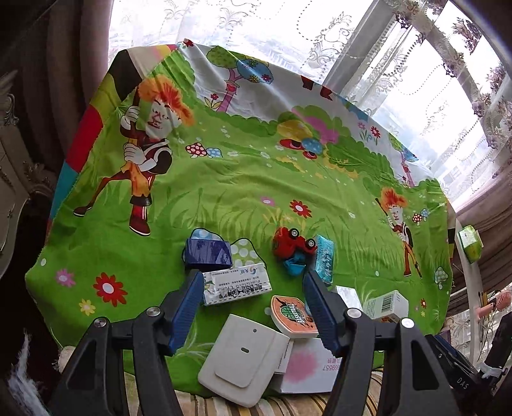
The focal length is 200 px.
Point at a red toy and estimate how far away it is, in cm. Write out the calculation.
Position in the image: (287, 242)
Opposite edges: (272, 243), (316, 243)
Size in pixels = 316 − 272 = 44 px
Actual size ≈ 5.5 cm
Depth = focal length × actual size / size in pixels = 200 × 5.5 / 44 = 25.0 cm
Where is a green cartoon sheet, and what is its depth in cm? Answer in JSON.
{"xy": [233, 146], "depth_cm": 34.3}
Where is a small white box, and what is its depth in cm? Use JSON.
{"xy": [390, 307], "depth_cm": 19.6}
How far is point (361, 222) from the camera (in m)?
0.36
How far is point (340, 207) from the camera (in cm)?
35.4
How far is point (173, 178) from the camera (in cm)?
24.6
